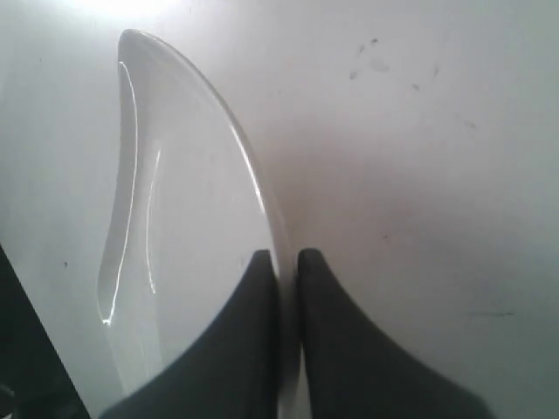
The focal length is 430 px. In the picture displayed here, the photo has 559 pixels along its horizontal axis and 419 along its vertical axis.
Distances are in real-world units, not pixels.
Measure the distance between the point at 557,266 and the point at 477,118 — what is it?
0.223 feet

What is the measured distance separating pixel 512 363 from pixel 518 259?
0.04 meters

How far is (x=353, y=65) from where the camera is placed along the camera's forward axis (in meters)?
0.23

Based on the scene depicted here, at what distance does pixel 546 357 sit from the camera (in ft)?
0.55

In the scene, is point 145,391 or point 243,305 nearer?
point 145,391

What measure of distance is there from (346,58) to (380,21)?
0.03m

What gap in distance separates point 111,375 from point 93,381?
27 mm

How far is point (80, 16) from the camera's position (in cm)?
41.9

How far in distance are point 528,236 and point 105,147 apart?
1.062ft

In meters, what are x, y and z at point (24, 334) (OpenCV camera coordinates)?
(-0.246, 0.141, 0.420)

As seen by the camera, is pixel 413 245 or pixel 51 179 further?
pixel 51 179

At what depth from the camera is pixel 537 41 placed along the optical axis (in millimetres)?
178

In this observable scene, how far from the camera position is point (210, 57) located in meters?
0.30

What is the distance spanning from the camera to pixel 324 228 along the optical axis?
9.08 inches

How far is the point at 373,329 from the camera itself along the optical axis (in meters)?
0.08

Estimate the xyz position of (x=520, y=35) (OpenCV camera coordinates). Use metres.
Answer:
(0.101, -0.065, 0.182)

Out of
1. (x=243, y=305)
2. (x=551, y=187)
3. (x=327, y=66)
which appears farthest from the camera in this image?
(x=327, y=66)

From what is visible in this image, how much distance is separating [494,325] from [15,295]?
0.44 m

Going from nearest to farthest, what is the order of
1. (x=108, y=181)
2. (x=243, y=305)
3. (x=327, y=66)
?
(x=243, y=305)
(x=327, y=66)
(x=108, y=181)

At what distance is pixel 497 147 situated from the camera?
184 millimetres

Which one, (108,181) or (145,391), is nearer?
(145,391)

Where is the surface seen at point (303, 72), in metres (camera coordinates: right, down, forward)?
(0.014, -0.067, 0.248)

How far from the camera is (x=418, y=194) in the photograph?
0.662 feet
